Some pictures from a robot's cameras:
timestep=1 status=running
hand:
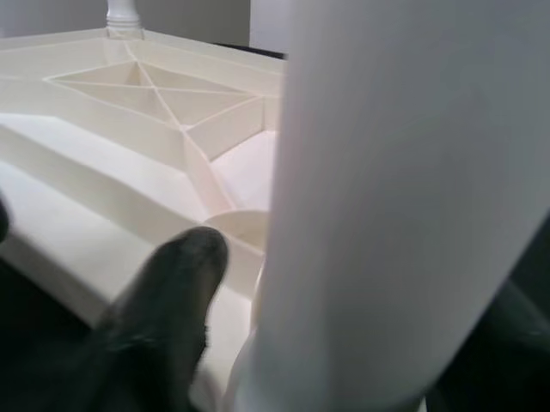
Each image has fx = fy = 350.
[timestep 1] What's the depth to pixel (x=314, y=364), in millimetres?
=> roughly 59 mm
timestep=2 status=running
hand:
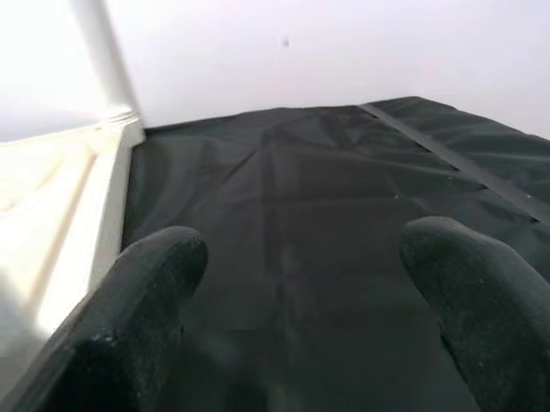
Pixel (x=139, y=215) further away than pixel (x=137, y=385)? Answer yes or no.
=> yes
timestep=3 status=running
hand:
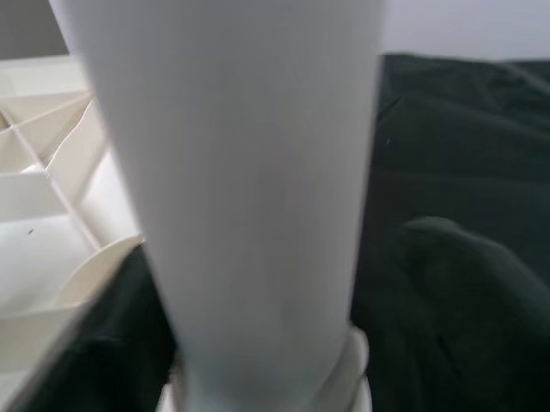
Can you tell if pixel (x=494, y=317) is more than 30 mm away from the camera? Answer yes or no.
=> yes
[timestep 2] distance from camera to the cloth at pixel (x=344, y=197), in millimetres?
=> roughly 315 mm
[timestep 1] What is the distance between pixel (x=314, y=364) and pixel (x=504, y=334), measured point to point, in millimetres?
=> roughly 32 mm
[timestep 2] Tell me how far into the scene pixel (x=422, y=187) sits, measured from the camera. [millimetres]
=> roughly 318 mm
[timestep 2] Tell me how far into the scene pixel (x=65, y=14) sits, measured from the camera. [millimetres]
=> roughly 454 mm
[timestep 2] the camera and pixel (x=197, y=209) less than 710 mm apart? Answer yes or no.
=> yes
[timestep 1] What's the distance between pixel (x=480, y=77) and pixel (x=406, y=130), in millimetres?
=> roughly 10 mm
